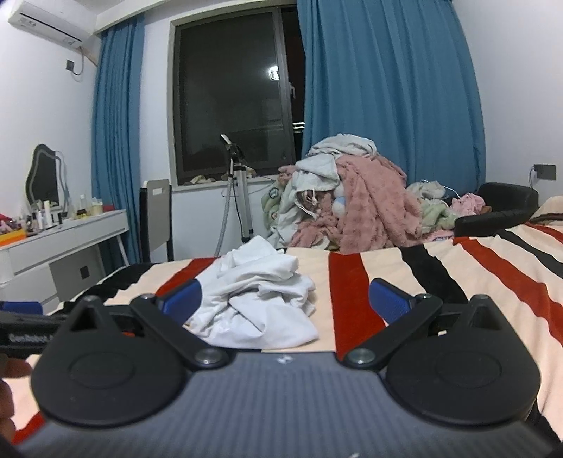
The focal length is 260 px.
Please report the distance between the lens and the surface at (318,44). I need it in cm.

about 153.6 cm

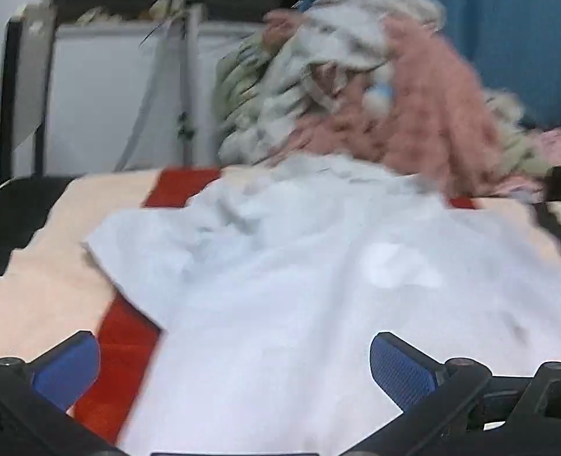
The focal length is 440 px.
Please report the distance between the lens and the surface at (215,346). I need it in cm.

about 32.5 cm

